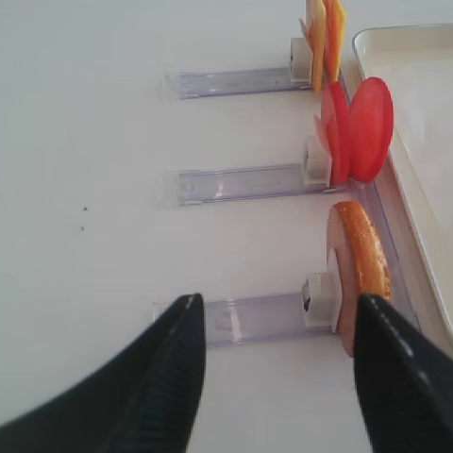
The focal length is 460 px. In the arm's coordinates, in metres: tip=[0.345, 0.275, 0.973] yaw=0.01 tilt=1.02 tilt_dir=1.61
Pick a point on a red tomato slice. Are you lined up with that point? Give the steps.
Red tomato slice: pixel (371, 110)
Spot straight below the gripper: (291, 450)
Error right in the picture ≈ 0.069 m
Error up in the picture ≈ 0.221 m
Picture right, in the arm's axes = (cos(yaw), sin(yaw)) = (cos(0.01), sin(0.01)) = (1.000, 0.010)
Picture up, in the arm's axes = (-sin(yaw), cos(yaw)) = (-0.010, 1.000)
Move = error right * picture right + error up * picture up = 0.069 * (1.000, 0.010) + 0.221 * (-0.010, 1.000) = (0.067, 0.222) m
Target = tip + move = (0.345, 0.275) + (0.067, 0.222) = (0.412, 0.497) m
Distance to move = sqrt(0.067^2 + 0.222^2) = 0.232 m
Lined up (within 0.02 m)? 0.232 >= 0.02, so no
